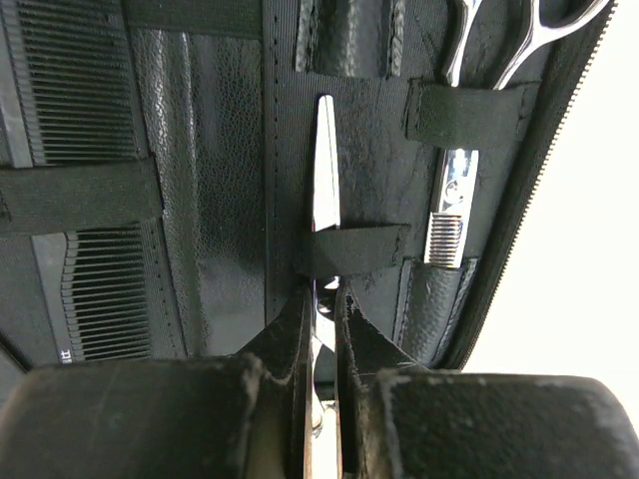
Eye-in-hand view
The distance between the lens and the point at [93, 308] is 0.125 m.
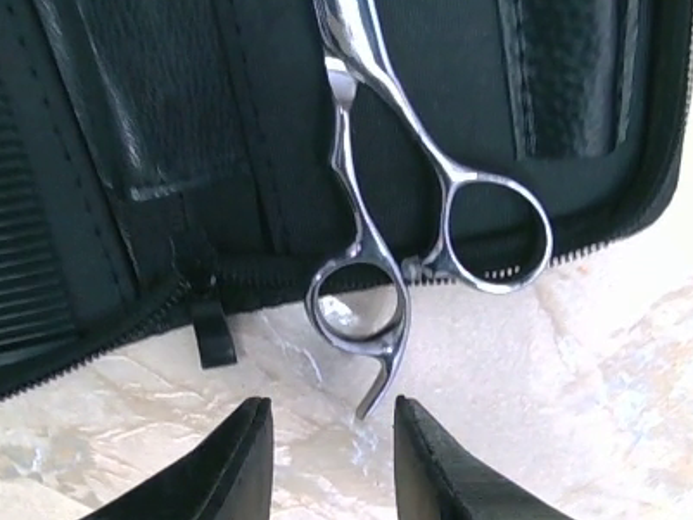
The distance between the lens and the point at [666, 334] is 0.183 m.
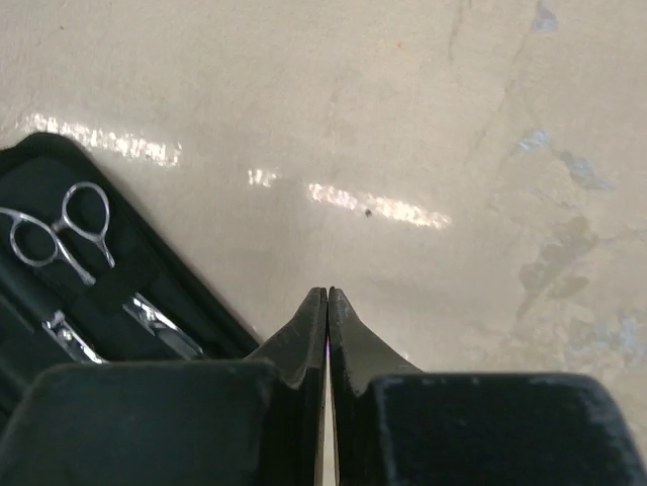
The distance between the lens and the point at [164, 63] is 0.208 m.
